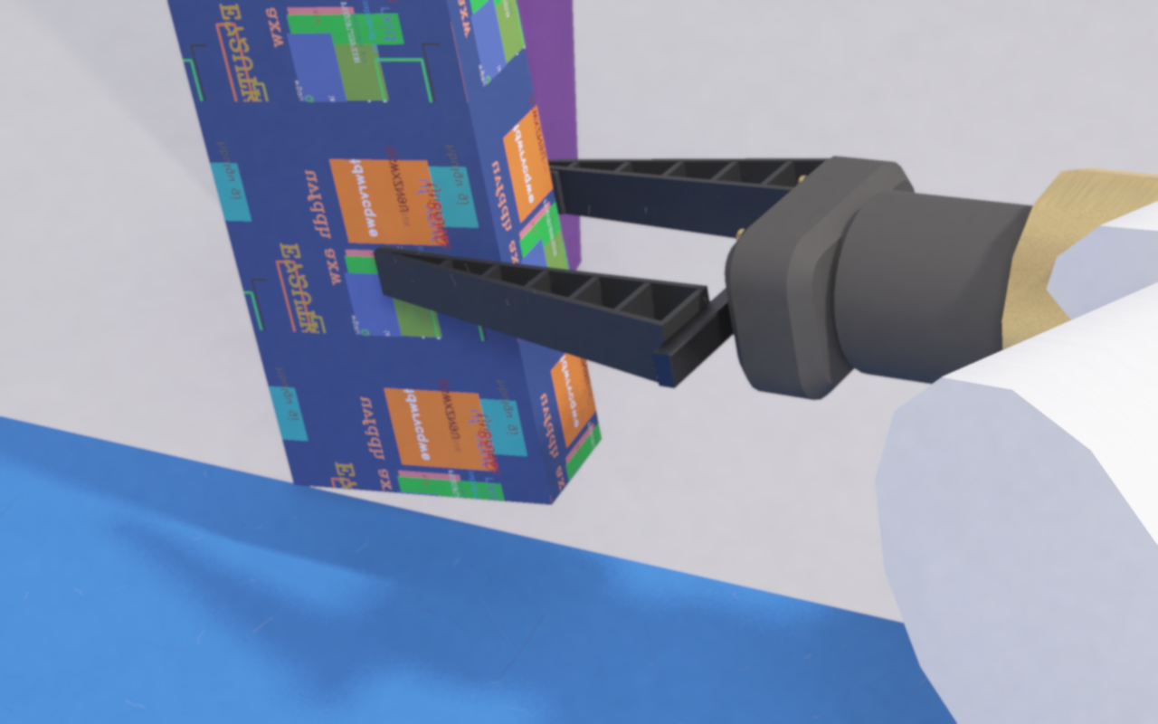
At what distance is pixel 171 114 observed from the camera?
2.765 metres

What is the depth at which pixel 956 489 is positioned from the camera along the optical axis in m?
0.511

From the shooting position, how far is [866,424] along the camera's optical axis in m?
2.309

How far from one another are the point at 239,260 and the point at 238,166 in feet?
0.110

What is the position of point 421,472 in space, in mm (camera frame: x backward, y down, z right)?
(-839, 35, -50)

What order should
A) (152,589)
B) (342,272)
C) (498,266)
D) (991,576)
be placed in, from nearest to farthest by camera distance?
1. (991,576)
2. (498,266)
3. (342,272)
4. (152,589)

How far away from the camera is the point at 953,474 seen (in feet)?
1.673

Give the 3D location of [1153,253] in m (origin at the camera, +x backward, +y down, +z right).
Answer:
(-0.616, -0.025, 0.133)

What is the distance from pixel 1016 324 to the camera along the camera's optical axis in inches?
26.00

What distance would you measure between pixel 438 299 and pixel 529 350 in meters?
0.046

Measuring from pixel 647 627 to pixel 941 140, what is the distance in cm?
188.8

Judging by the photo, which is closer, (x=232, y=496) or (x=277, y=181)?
(x=277, y=181)

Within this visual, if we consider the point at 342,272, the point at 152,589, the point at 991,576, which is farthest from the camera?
the point at 152,589

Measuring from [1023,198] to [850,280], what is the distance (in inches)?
76.03

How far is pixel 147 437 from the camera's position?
2.324m

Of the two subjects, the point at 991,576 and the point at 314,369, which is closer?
the point at 991,576

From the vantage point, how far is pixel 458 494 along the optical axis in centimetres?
83.7

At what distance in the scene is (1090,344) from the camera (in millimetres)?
496

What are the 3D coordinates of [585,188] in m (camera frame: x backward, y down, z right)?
(-0.808, -0.053, 0.002)

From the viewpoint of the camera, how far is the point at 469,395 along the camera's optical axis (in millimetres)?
815

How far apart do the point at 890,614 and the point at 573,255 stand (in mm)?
546

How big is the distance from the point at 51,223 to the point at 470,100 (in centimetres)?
190.7

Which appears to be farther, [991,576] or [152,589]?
[152,589]
